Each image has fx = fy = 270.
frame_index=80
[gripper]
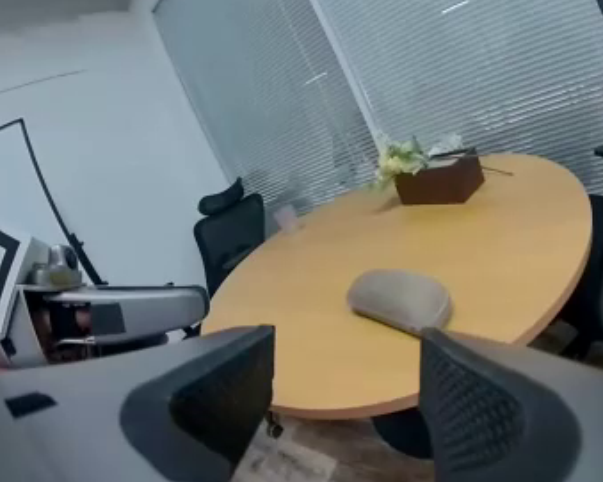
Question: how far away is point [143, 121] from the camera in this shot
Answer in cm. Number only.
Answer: 145.7

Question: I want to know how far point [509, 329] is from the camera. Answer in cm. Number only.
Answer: 24.0

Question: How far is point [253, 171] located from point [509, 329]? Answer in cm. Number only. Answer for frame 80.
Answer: 151.4

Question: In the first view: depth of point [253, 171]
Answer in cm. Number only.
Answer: 156.9

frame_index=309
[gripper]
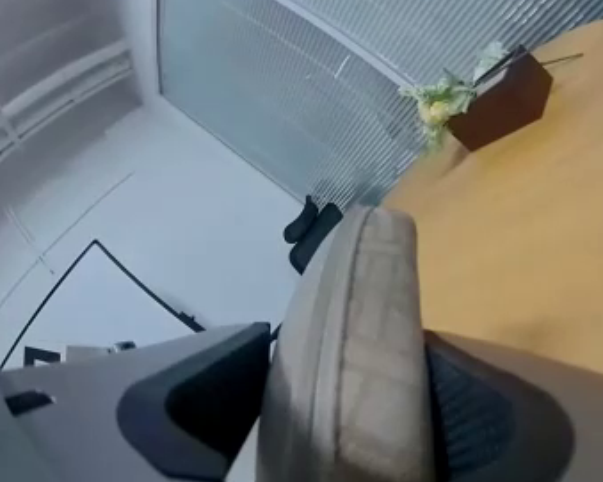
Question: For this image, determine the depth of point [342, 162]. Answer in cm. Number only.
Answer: 130.9

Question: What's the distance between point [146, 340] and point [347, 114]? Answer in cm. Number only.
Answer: 137.0

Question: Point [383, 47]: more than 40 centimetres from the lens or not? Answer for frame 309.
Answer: Yes

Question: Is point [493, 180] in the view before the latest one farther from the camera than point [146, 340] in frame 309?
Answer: No

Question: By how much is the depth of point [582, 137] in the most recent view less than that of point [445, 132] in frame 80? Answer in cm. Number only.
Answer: 67.0

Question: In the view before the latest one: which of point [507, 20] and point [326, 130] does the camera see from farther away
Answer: point [326, 130]

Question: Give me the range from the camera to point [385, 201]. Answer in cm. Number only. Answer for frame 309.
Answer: 96.7

